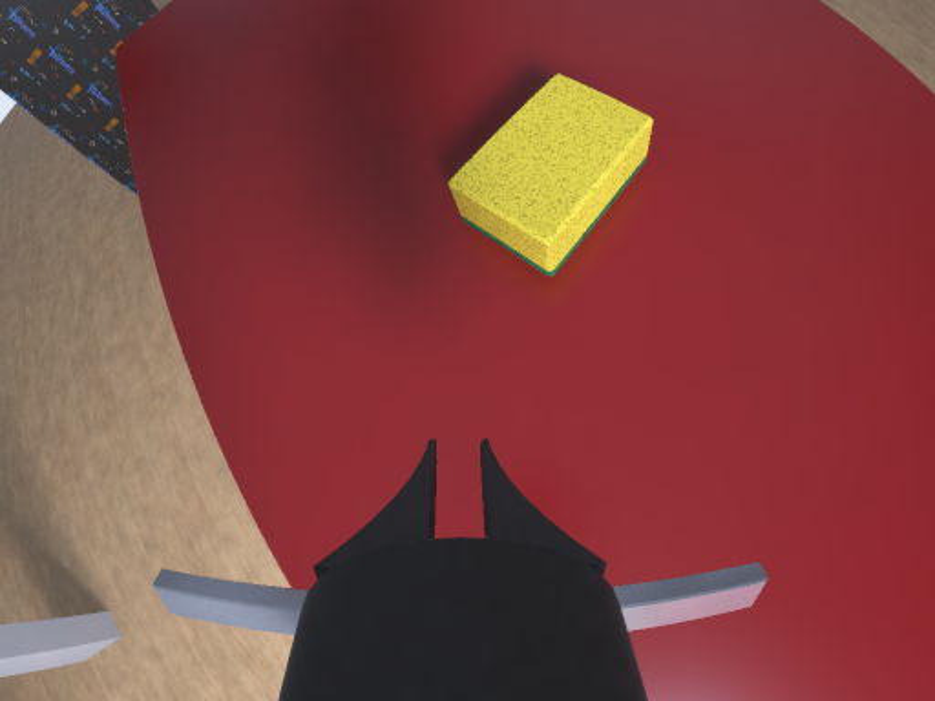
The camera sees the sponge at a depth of 214 mm.
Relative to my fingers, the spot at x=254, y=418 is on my left.
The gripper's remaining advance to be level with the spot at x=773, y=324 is 80 mm.
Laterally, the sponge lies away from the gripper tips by 46 mm to the right.
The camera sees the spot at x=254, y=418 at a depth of 254 mm.
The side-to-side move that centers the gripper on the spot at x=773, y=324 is 161 mm to the right.
